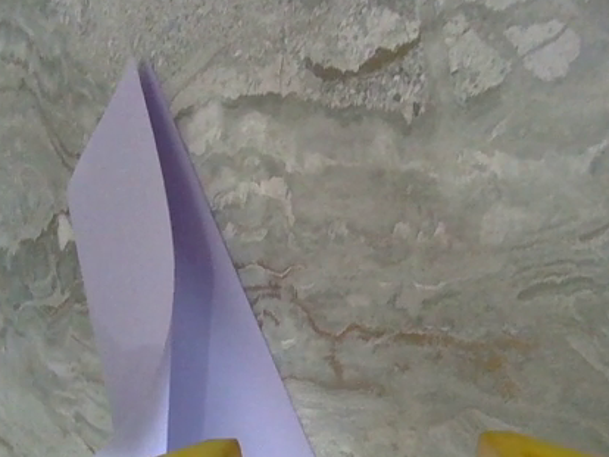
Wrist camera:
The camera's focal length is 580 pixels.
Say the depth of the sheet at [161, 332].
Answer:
24.1cm
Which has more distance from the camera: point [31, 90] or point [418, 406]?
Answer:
point [31, 90]
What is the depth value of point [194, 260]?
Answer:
21.9cm
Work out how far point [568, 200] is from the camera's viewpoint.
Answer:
11.5cm
